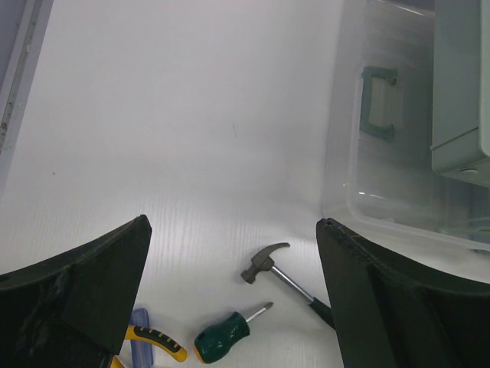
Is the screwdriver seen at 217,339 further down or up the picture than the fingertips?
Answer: Down.
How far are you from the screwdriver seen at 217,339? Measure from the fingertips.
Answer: ~0.217 m.
